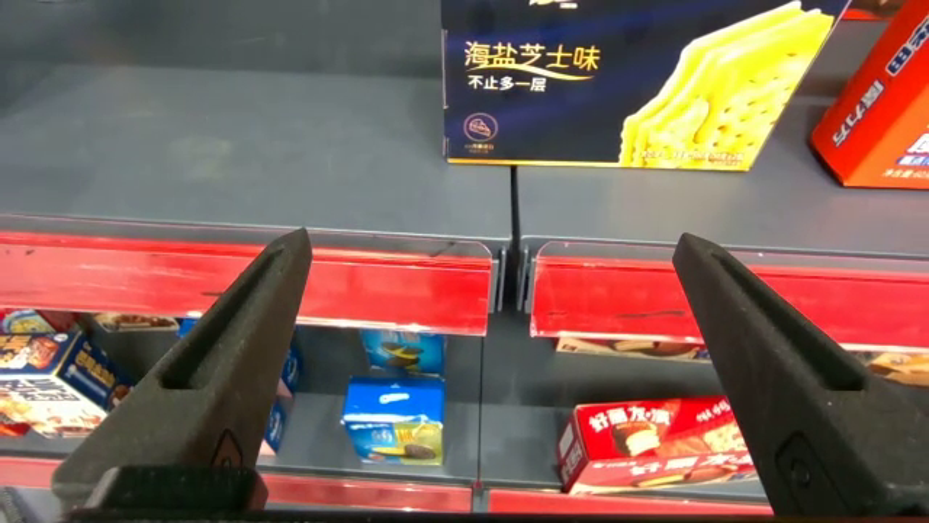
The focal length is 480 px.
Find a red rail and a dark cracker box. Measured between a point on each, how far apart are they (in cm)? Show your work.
Red rail: pixel (363, 284), depth ≈ 22.1 cm
Dark cracker box: pixel (637, 80), depth ≈ 21.5 cm
Difference across the image ≈ 15.6 cm
Depth difference = 22.1 - 21.5 = 0.6 cm
Total distance = sqrt(difference across the image^2 + depth difference^2) = sqrt(15.6^2 + 0.6^2) = 15.6 cm
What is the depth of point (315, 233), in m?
0.222
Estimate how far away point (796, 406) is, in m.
0.079
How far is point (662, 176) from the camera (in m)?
0.248
